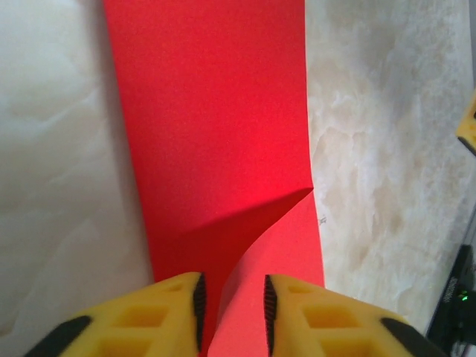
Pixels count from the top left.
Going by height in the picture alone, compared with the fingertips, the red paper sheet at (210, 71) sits higher.
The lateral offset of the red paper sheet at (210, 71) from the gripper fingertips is 1.0 cm to the left.
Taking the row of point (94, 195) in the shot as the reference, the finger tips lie below it.
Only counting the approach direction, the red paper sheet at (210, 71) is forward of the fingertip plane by 4.8 cm.
